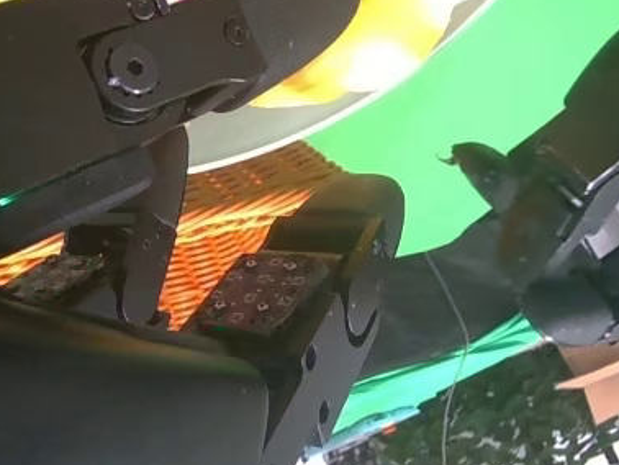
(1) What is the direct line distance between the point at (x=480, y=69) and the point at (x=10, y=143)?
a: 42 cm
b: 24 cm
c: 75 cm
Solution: a
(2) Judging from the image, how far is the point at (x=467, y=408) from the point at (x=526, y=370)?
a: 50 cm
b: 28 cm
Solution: a
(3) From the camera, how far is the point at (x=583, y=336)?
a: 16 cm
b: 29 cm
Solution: b
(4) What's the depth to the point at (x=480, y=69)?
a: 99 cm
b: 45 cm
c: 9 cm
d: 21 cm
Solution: b
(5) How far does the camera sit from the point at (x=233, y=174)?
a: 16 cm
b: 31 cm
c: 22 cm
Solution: b
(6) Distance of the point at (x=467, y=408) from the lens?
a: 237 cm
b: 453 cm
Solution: b
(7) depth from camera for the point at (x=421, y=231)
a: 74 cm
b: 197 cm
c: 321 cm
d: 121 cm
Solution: a
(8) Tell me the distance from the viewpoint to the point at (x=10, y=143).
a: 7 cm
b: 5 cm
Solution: a
